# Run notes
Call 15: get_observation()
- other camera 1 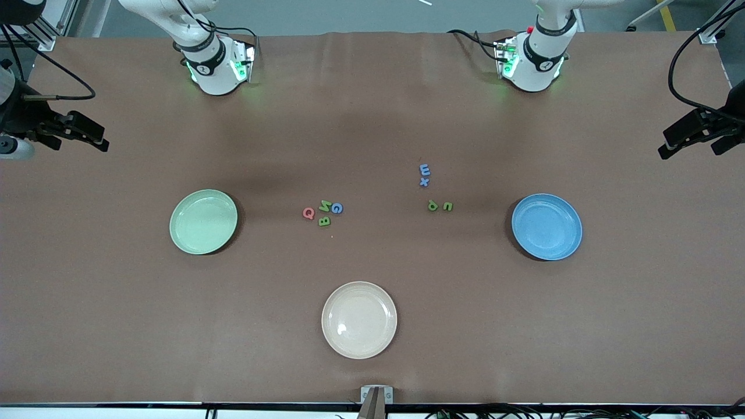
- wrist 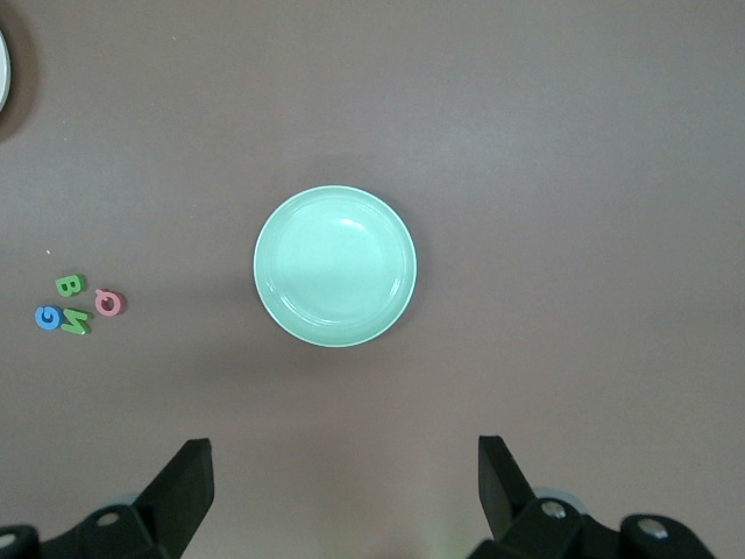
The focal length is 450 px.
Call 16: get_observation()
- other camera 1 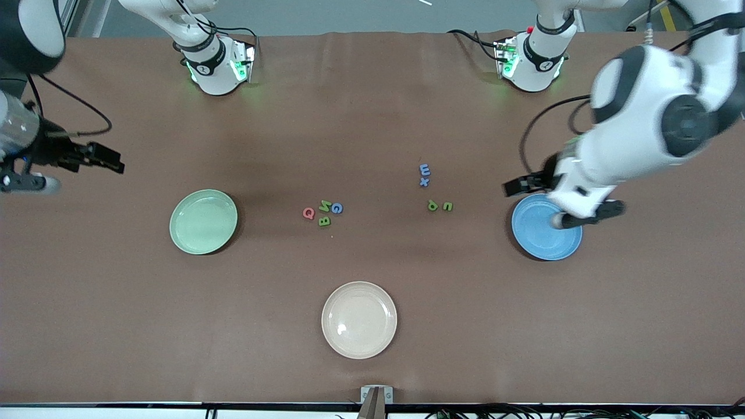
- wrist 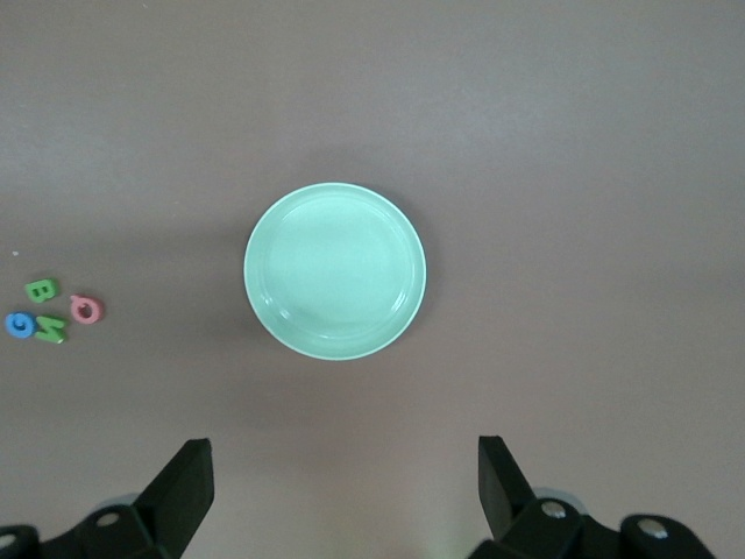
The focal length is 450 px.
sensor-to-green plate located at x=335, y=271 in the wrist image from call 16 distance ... 51.4 cm.
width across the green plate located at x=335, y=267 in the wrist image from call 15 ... 20.0 cm.
